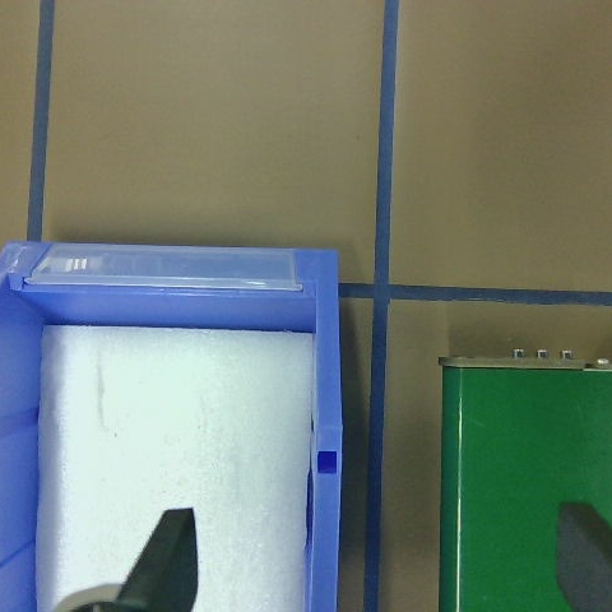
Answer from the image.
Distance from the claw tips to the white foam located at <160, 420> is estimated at 24.3 centimetres.
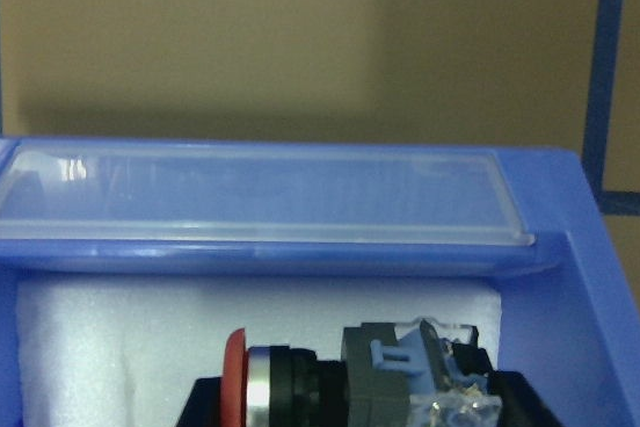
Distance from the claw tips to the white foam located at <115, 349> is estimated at 9.3 centimetres.
